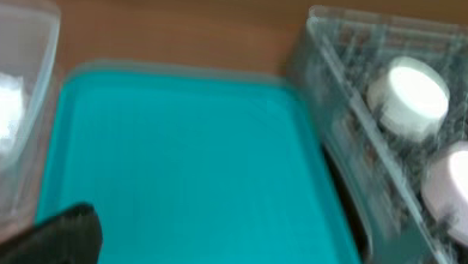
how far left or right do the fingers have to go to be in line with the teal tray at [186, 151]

left 11.5 cm

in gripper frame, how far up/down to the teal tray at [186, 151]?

down 18.8 cm

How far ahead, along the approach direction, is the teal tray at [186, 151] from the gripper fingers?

around 29.4 cm

